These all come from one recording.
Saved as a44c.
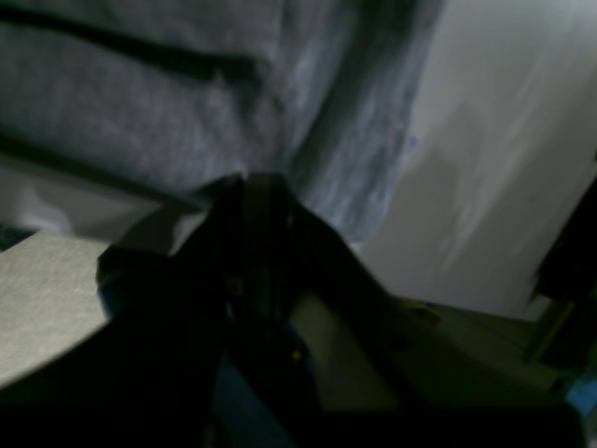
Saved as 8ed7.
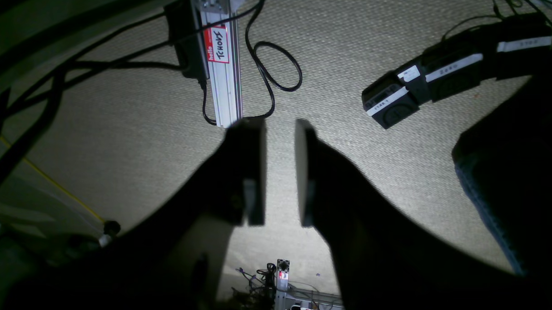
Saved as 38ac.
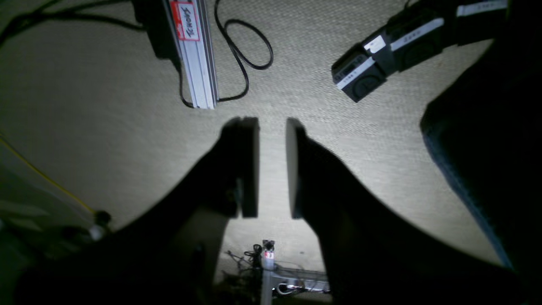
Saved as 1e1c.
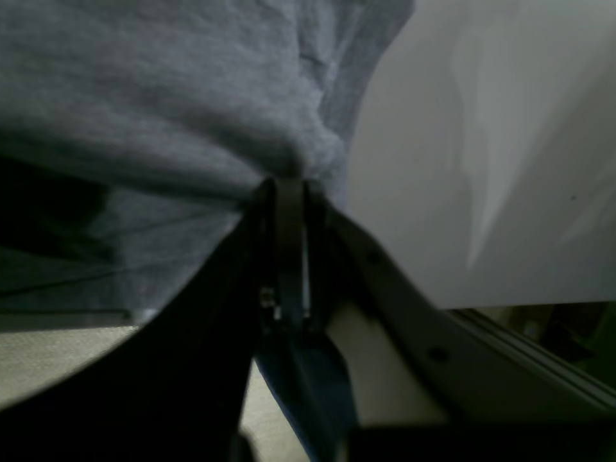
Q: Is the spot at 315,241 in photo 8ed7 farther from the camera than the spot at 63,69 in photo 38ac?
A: yes
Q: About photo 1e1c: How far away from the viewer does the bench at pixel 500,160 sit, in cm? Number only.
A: 29.7
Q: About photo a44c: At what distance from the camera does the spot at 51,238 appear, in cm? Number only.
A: 76.0
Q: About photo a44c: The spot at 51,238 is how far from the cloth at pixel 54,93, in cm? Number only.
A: 87.0
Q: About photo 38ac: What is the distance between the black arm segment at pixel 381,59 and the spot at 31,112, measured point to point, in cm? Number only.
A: 118.3
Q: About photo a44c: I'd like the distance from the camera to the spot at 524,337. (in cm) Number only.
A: 171.3
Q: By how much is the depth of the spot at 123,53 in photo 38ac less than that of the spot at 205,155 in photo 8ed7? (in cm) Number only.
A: 22.3
